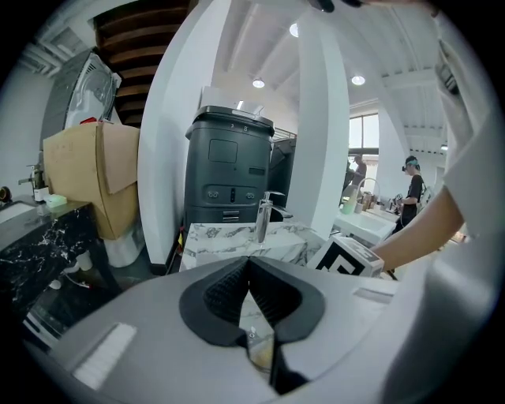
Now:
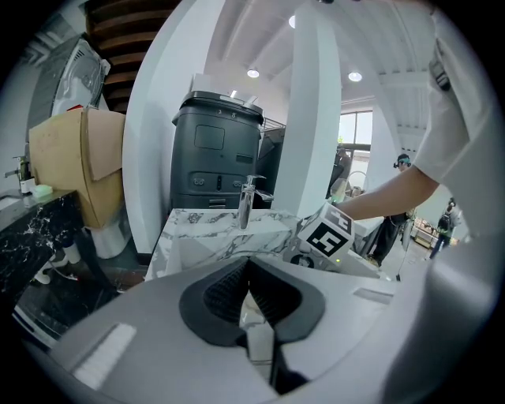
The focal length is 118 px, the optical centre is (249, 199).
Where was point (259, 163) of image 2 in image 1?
[271, 174]
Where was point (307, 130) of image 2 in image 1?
[318, 142]
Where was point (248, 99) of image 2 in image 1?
[255, 108]
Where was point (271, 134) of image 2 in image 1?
[281, 145]
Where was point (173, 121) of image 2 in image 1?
[187, 135]
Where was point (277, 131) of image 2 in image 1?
[287, 141]
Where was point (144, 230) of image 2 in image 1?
[158, 241]
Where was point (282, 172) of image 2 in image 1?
[295, 183]
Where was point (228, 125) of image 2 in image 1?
[240, 138]
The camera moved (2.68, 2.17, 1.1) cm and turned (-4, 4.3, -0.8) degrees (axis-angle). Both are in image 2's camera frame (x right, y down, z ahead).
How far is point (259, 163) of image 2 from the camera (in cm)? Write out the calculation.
Match in image 1: (271, 174)
Lens distortion: small
Corrected for the turn = (271, 174) rotated by (4, -4.3, 0.8) degrees = (263, 166)
Parallax in x = 263 - 259 = 4 px, too small to triangulate
Estimated depth ≈ 111.2 cm
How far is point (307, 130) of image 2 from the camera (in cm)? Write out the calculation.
Match in image 1: (318, 142)
Lens distortion: too large to triangulate
Estimated depth ≈ 49.8 cm
